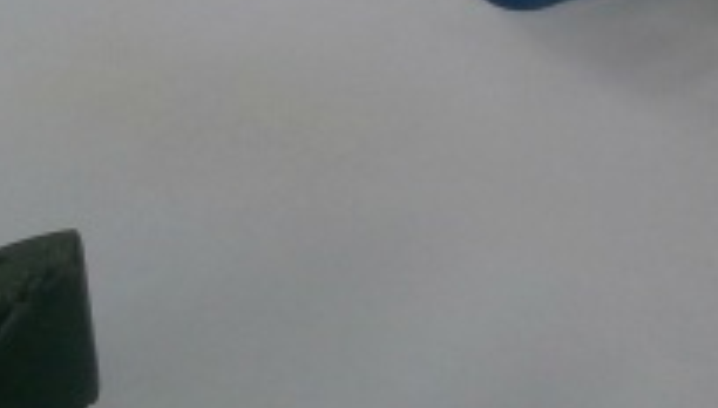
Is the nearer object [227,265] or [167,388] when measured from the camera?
[167,388]

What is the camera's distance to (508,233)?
8.06 inches

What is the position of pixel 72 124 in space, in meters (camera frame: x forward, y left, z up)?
(0.232, 0.087, 0.024)

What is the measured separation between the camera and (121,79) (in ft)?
0.82

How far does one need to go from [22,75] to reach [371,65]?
11.4 cm

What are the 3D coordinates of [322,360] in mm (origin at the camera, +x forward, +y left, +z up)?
(175, 8, -36)

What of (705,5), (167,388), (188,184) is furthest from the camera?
(705,5)

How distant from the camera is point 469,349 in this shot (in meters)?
0.18

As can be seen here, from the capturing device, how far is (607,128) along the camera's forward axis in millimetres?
239

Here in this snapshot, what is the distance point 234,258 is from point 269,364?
0.03m

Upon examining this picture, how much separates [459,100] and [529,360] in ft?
0.33

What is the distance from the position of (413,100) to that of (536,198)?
0.06 metres

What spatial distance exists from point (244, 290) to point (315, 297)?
17 mm

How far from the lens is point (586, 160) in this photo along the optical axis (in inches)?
8.97

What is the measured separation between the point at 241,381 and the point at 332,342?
0.02 meters

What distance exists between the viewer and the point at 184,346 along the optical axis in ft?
0.58

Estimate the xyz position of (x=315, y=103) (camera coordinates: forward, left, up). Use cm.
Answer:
(24.4, 1.4, 3.2)

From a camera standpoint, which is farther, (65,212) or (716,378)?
(65,212)

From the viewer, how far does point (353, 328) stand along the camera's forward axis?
18.1cm

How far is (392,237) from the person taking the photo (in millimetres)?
203

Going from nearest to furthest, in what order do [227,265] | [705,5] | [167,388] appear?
[167,388]
[227,265]
[705,5]

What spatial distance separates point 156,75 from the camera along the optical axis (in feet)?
0.82

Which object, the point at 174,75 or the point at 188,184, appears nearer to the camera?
the point at 188,184
